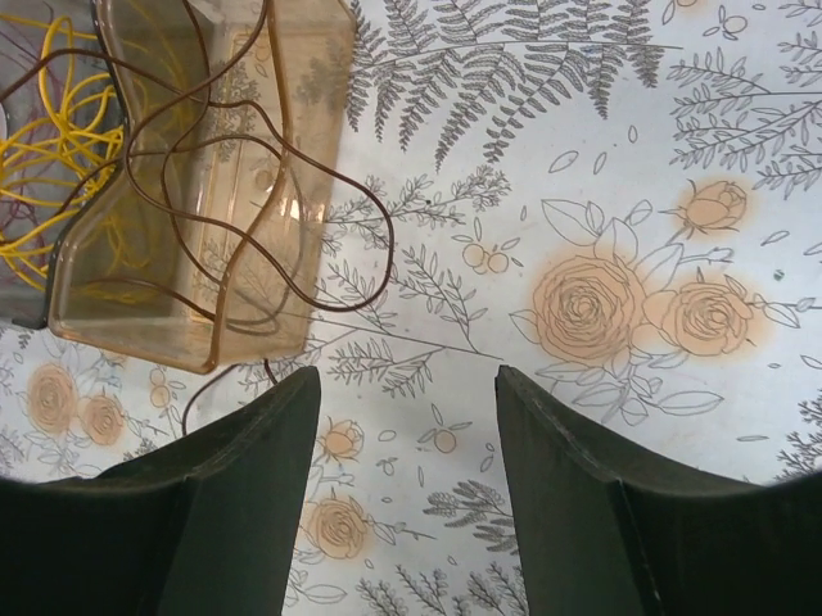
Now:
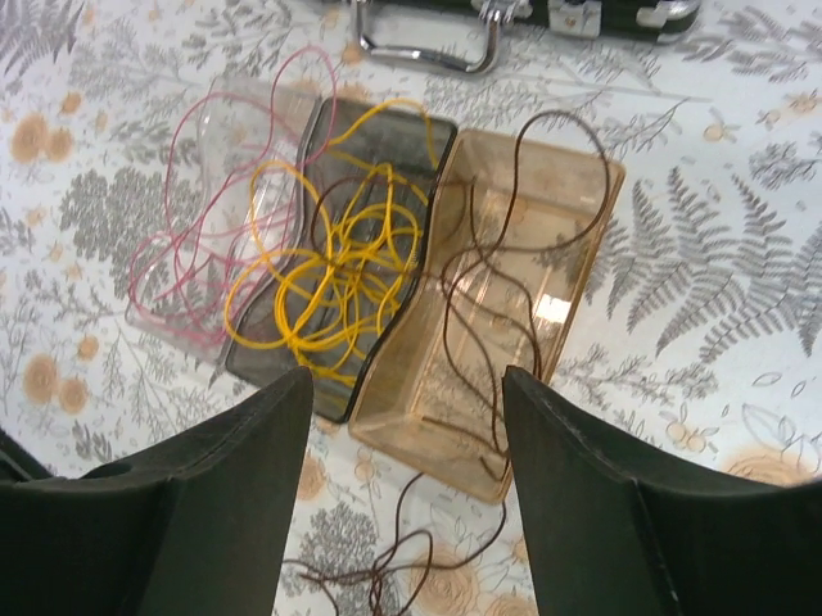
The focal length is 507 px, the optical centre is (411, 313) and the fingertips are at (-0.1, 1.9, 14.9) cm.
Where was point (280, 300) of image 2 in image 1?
out of view
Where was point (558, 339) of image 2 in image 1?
[328, 185]
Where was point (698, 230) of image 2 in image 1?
[458, 4]
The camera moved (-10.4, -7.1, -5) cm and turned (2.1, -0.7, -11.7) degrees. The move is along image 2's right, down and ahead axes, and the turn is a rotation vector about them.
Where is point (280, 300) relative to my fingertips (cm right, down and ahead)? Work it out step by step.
In image 1: out of view, so can't triangulate
Estimated depth ≈ 28.0 cm
Right of the camera = (x - centre x) * depth / focal length = (280 - 411) * 28.0 / 507 = -7.2 cm
Down from the camera = (y - centre y) * depth / focal length = (300 - 313) * 28.0 / 507 = -0.7 cm
From the fingertips = (right, down, depth) - fingertips = (-7.2, -0.7, 28.0) - (-0.1, 1.9, 14.9) = (-7.1, -2.6, 13.1) cm
Between the fingers? no
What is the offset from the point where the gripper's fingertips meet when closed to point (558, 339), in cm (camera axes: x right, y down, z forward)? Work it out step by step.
In image 1: (328, 185)
Lens distortion: small
With the camera's turn undone = (328, 185) rotated by (-2.1, 0.7, 11.7) degrees = (361, 191)
Disparity in x = 361 - 558 = -197 px
Pixels from centre = 361 - 411 = -50 px
Depth = (focal length * move right - pixels from centre * move ahead) / disparity = (507 * (-10.4) - (-50) * (-5)) / (-197) = (-5272.8 - 250) / (-197) = -5522.8 / (-197) = 28.0 cm
Right of the camera = (x - centre x) * depth / focal length = (558 - 411) * 28.0 / 507 = 8.1 cm
Down from the camera = (y - centre y) * depth / focal length = (339 - 313) * 28.0 / 507 = 1.4 cm
From the fingertips = (right, down, depth) - fingertips = (8.1, 1.4, 28.0) - (-0.1, 1.9, 14.9) = (8.2, -0.5, 13.1) cm
Between the fingers? no
